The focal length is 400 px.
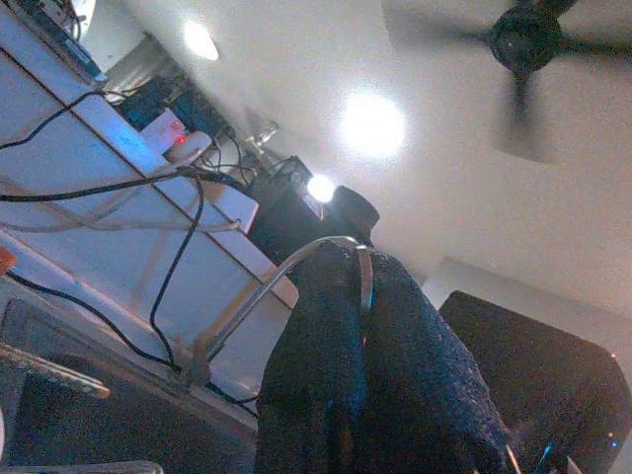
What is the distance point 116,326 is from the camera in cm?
53.9

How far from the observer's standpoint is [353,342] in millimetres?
66

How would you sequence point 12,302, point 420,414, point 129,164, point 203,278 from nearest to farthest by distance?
point 420,414 → point 12,302 → point 129,164 → point 203,278

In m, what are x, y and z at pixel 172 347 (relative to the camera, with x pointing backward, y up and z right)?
(-0.587, -0.163, -0.217)

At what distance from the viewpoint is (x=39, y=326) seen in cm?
41.9

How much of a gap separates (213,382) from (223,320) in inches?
4.35

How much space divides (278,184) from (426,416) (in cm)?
77.2

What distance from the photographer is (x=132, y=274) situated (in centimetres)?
55.5

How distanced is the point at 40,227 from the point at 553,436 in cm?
74.1

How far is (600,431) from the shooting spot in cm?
61.0

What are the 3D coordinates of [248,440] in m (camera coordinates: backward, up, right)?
(-0.595, -0.308, -0.105)

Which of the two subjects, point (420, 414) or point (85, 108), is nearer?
point (420, 414)

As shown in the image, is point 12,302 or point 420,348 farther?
point 12,302

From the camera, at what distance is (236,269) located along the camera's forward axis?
2.043 feet

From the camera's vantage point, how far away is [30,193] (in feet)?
1.51

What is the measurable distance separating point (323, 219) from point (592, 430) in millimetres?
570

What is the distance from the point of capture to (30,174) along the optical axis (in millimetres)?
453

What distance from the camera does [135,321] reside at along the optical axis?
560mm

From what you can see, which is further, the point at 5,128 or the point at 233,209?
the point at 233,209

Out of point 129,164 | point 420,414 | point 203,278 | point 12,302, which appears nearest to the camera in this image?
point 420,414

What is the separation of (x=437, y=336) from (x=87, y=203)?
21.19 inches

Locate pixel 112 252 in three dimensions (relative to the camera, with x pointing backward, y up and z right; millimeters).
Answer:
(-535, -20, -279)
